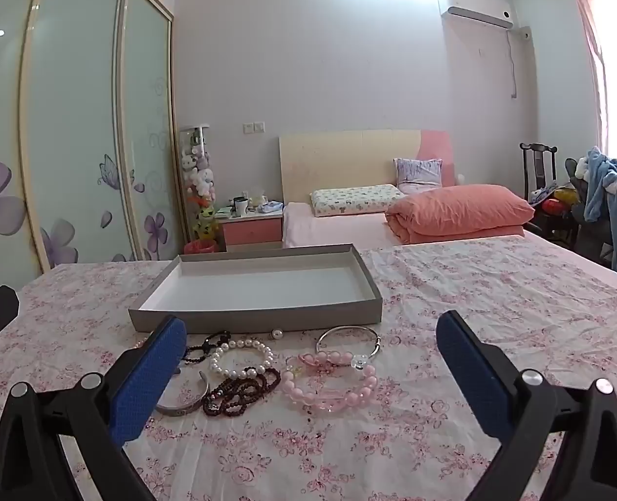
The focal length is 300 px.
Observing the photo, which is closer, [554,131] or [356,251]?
[356,251]

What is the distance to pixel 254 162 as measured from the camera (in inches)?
93.82

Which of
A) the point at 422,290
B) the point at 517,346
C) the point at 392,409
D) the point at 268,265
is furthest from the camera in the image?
the point at 268,265

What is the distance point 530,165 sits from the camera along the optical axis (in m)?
2.099

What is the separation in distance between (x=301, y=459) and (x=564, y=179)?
314.1 cm

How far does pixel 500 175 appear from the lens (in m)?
2.521

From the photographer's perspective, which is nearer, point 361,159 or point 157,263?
point 157,263

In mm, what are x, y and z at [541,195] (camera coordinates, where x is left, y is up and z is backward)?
(-1900, 407, -1883)

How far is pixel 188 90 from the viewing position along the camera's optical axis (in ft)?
7.012

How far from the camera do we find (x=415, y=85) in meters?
2.226

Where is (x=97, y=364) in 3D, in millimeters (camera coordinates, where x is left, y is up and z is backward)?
(254, -143, -280)

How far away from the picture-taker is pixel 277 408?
0.243m

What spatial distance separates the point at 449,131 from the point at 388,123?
597mm

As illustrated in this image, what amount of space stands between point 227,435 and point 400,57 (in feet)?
9.116

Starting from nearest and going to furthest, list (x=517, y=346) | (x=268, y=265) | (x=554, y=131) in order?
(x=517, y=346) < (x=268, y=265) < (x=554, y=131)

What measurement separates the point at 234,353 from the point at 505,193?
1.529 metres

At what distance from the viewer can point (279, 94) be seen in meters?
2.209

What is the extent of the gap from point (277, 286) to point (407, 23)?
8.992 ft

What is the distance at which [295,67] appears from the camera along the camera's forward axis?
214.0 centimetres

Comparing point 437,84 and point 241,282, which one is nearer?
point 241,282

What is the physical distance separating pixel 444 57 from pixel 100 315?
117.68 inches

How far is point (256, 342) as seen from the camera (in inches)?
12.93

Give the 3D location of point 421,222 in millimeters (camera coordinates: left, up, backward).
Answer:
(-502, 120, -1277)
